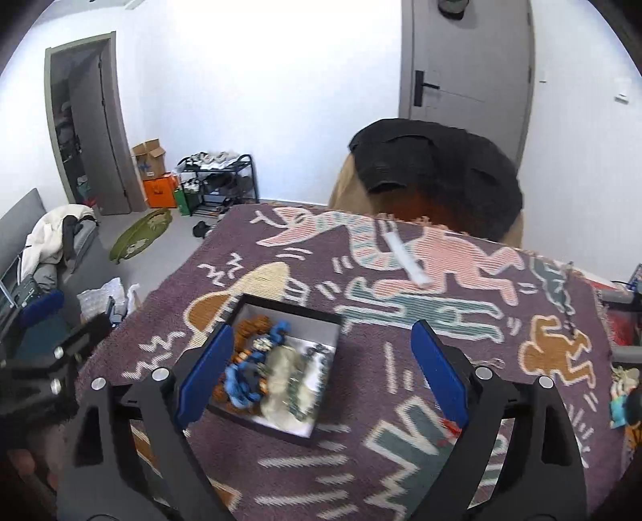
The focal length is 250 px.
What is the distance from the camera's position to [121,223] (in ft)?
6.527

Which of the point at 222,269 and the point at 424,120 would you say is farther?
the point at 424,120

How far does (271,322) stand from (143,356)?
17.7cm

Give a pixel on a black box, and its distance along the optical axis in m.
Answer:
[329,319], 0.223 m

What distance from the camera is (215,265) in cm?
35.7

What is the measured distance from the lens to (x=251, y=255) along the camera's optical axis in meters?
0.377

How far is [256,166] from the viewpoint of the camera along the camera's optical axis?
5.883 ft

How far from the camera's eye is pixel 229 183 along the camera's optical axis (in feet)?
5.639

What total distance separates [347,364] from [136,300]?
3.365 ft

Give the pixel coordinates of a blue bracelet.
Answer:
(241, 381)

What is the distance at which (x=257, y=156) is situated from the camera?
5.675ft

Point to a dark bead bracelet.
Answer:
(311,353)

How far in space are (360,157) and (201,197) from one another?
6.363ft

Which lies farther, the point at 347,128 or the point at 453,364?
the point at 347,128

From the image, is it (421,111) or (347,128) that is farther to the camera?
(347,128)

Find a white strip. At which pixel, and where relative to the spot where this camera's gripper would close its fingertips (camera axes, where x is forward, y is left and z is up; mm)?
(405, 257), offset (230, -127, 36)

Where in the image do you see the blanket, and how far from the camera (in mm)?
[401,401], 202 mm

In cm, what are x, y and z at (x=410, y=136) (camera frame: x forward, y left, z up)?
(51.5, -21.4, 28.9)

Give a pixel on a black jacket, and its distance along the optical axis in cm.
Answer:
(433, 160), 51.4 cm

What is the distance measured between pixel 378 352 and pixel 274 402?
123mm

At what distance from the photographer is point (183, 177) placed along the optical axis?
70.54 inches

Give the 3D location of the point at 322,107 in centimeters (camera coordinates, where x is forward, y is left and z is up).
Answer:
(139.0, -0.6, 96.9)

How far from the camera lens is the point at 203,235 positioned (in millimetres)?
1694
